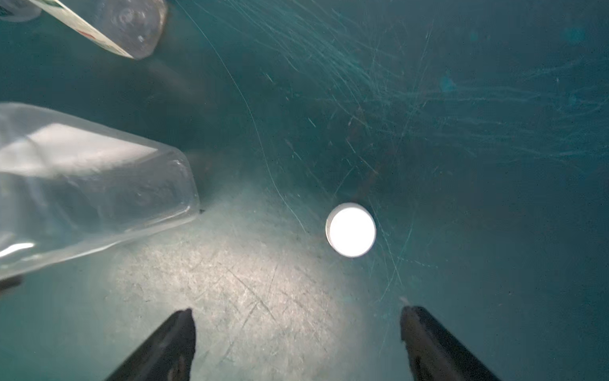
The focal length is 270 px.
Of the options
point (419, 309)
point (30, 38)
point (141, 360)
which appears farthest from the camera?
point (30, 38)

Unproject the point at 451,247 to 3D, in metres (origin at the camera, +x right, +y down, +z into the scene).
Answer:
(0.126, 0.045, 0.238)

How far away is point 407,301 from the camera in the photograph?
238 mm

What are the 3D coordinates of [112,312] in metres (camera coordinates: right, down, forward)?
(-0.165, 0.097, 0.228)

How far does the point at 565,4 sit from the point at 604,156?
0.132 m

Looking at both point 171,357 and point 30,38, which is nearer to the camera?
point 171,357

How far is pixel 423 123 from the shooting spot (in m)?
0.235

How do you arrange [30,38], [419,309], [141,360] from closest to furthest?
1. [141,360]
2. [419,309]
3. [30,38]

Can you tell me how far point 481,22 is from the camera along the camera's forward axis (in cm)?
23.7

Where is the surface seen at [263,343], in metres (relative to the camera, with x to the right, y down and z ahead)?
(-0.035, 0.121, 0.233)

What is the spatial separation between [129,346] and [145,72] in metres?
0.220

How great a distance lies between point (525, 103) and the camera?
240 mm

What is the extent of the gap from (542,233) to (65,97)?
42.9 centimetres

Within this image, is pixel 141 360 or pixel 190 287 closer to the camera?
pixel 141 360

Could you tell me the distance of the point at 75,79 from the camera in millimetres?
219

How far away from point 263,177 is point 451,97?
0.584 ft

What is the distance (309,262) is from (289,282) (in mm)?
23

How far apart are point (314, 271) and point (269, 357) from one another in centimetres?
7.7

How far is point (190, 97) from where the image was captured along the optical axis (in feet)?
0.737

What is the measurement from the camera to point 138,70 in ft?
0.727

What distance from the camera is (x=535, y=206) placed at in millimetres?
241

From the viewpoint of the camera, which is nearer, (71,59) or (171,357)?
(171,357)

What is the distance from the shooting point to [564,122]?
24.2 centimetres
